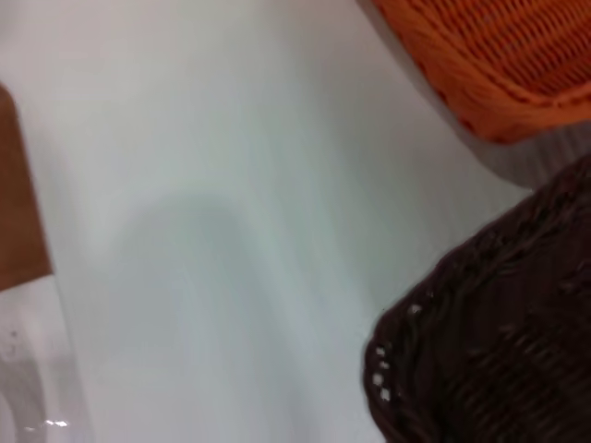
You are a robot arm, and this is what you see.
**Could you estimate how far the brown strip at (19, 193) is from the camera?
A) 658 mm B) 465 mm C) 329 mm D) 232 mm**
C

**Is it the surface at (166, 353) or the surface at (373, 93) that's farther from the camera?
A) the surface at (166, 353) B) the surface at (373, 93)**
B

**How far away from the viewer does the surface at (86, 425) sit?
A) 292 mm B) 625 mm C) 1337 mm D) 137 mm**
A

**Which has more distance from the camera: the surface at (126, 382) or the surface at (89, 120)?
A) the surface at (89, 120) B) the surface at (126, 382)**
A

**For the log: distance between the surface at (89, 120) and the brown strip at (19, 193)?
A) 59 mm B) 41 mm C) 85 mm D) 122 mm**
A

